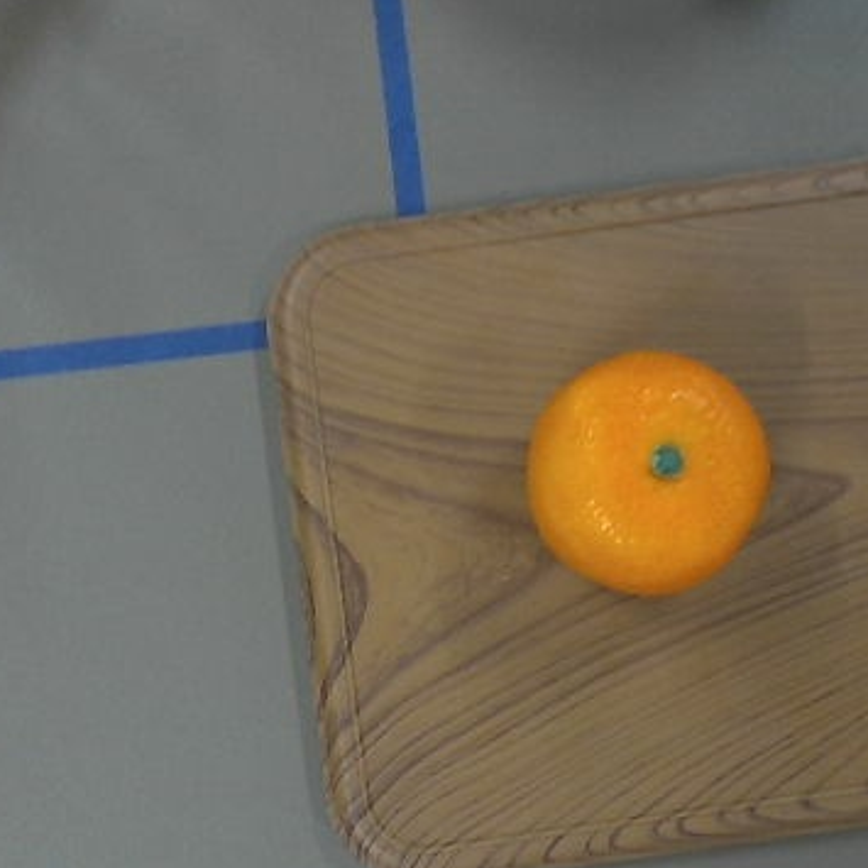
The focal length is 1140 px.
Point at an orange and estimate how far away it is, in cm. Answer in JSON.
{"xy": [646, 473], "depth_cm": 32.6}
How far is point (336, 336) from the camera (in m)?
0.382
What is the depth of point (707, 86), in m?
0.400
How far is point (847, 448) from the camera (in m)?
0.382
